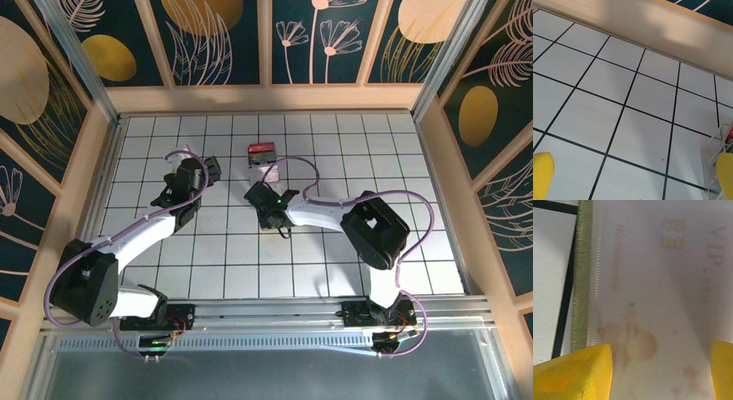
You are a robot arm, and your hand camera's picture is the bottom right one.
The TCP must translate sideways to align with the open card holder at (584, 269), by 3 cm left.
